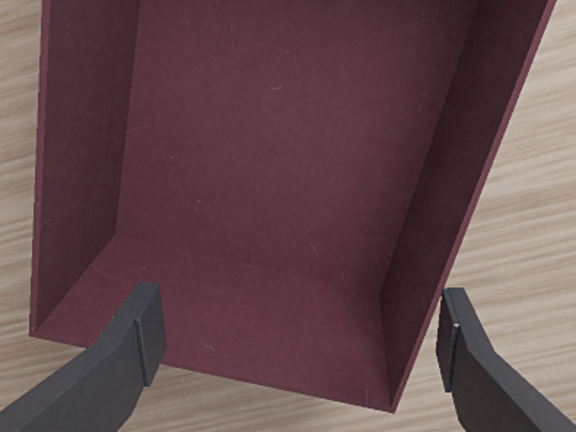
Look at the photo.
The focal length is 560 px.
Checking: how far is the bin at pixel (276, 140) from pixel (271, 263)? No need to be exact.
Approximately 3in
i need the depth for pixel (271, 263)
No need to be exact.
Approximately 12in
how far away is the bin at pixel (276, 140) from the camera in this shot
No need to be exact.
Approximately 11in
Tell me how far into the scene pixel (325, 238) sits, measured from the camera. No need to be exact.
Approximately 12in
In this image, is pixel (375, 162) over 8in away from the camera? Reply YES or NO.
YES
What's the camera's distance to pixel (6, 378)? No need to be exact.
Approximately 14in
